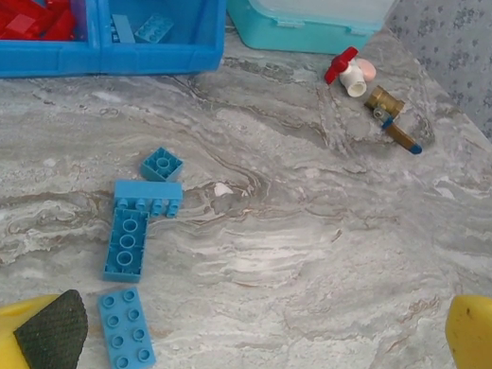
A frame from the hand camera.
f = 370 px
After a vertical flip of this frame, where would the blue brick at (127, 337) appear: left or right?
[A] left [B] right
A
From the wrist camera's view, if the gripper slides right, is it moving away from or toward the blue brick at (127, 337)?
[A] toward [B] away from
B
